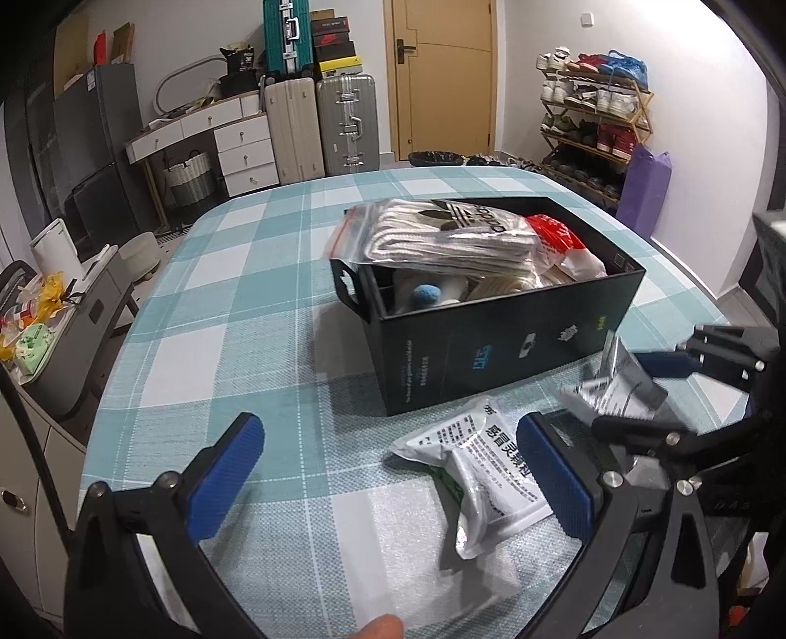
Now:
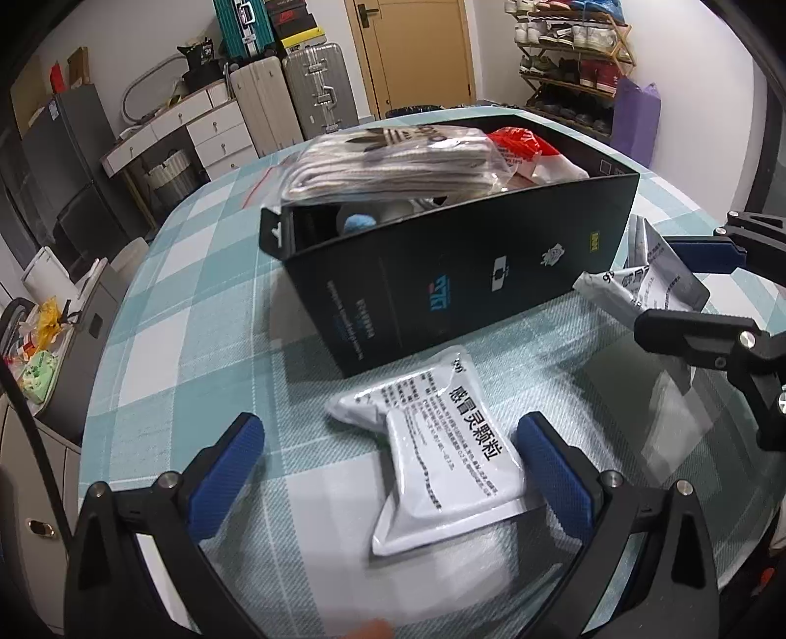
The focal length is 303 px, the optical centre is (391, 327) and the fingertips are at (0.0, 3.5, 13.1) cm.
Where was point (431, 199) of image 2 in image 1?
[482, 277]
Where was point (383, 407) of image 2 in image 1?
[444, 445]
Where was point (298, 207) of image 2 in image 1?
[376, 266]
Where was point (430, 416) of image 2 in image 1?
[474, 450]
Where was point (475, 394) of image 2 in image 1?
[507, 430]
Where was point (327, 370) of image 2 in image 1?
[373, 407]
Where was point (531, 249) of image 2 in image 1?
[554, 328]
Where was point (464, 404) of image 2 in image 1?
[500, 438]
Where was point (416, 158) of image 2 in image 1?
[479, 242]
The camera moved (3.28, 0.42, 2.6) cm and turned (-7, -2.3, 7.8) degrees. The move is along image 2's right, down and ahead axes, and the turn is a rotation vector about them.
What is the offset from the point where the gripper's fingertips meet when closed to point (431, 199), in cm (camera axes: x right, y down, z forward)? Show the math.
Same point in image 1: (482, 277)
Lens distortion: small
With the camera's turn undone = (482, 277) rotated by (7, 2.3, -7.8) degrees = (488, 224)
Parallax in x = 488 - 431 = 57 px
Pixels from centre = 488 - 391 = 97 px
Depth = (focal length * move right - pixels from centre * move ahead) / parallax = (303 * 3.28 - 97 * 2.6) / 57 = (993.84 - 252.2) / 57 = 741.64 / 57 = 13.0 cm
Right of the camera: about 1.8 cm
Down from the camera: about -5.9 cm
From the fingertips = (right, down, depth) - fingertips = (1.8, -5.9, 13.0) - (0.0, 3.5, 13.1) = (1.8, -9.4, -0.1) cm
Between the fingers? no
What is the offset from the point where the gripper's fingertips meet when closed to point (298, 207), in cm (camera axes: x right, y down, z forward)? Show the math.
Same point in image 1: (376, 266)
Lens distortion: too large to triangulate
Estimated depth: about 12.2 cm
Right of the camera: about -4.1 cm
Down from the camera: about -5.3 cm
From the fingertips = (right, down, depth) - fingertips = (-4.1, -5.3, 12.2) - (0.0, 3.5, 13.1) = (-4.1, -8.8, -0.9) cm
Between the fingers? no
